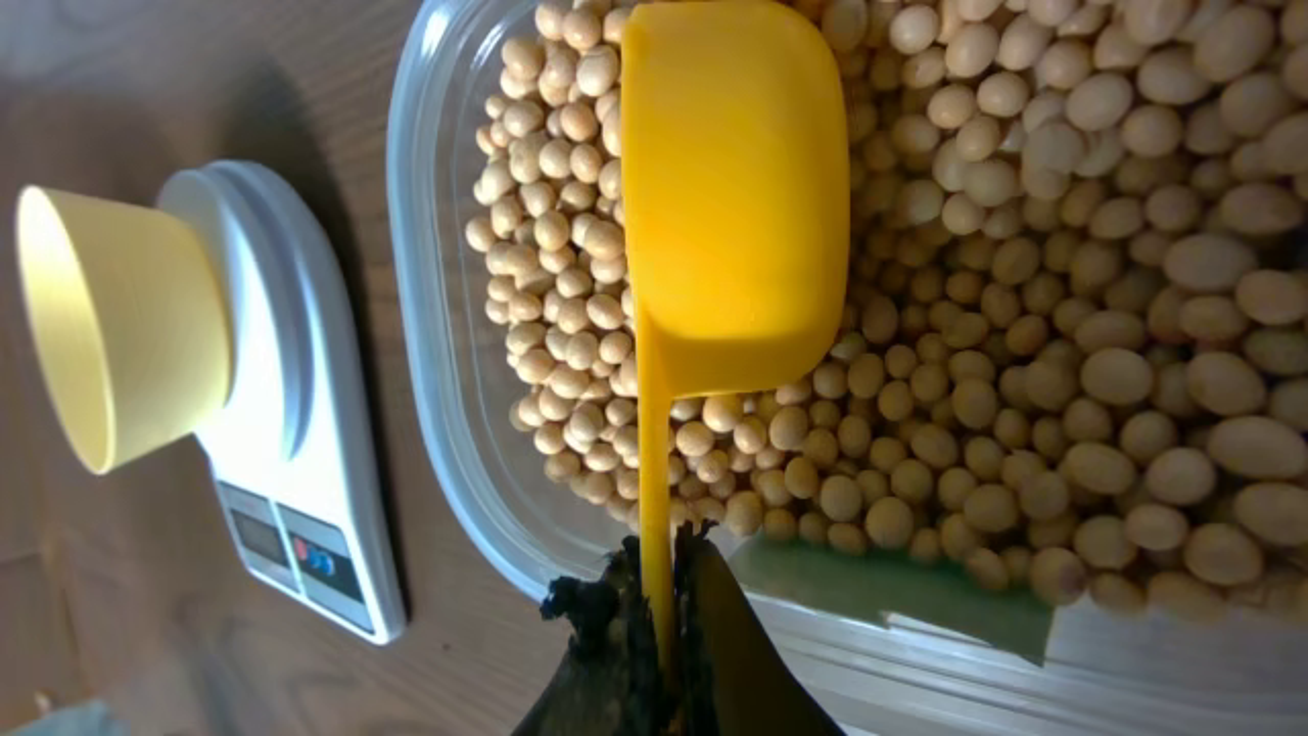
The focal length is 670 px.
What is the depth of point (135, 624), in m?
0.64
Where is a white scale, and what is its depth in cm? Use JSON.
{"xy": [289, 438], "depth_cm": 27.9}
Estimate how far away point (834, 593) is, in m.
0.10
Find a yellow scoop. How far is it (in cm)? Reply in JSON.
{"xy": [732, 103], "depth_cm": 8.5}
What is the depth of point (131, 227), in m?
0.26
